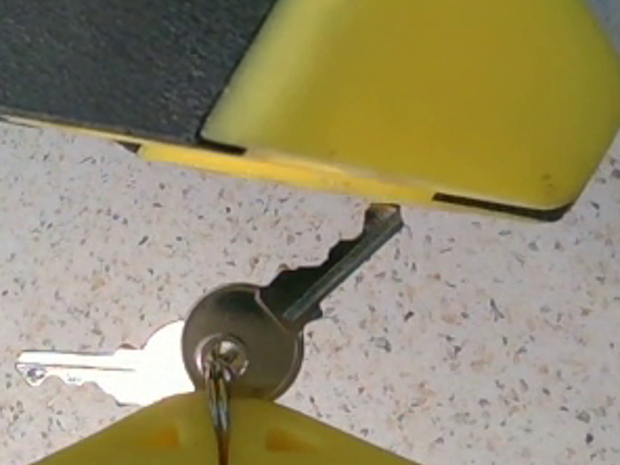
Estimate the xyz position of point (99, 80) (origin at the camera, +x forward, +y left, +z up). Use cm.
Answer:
(6.9, 1.8, 1.3)

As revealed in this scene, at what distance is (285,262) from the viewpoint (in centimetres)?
28.5

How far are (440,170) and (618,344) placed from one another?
18.8 centimetres

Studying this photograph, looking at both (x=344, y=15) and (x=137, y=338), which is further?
(x=137, y=338)

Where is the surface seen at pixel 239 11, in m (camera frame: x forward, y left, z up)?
(0.065, 0.006, 0.018)

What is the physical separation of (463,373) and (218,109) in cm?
20.3

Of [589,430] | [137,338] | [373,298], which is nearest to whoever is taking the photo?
[589,430]

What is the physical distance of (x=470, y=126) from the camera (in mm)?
74

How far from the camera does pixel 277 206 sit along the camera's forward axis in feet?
0.958

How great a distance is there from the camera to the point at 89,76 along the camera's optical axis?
0.069 m

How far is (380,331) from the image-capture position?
26.7 cm

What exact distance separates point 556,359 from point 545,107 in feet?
0.601

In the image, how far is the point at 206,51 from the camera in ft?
0.217

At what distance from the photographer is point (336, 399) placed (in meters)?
0.266

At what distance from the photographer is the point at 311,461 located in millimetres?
77

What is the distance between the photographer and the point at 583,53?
77 millimetres

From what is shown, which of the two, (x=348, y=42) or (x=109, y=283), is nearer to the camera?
(x=348, y=42)

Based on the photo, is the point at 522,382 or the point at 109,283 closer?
the point at 522,382

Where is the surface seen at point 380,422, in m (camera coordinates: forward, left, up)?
(0.259, -0.020, -0.056)

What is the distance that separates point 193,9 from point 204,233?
0.235 m

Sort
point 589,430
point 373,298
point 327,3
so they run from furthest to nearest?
1. point 373,298
2. point 589,430
3. point 327,3

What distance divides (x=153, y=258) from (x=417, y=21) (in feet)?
0.809

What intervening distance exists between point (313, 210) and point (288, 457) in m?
0.211
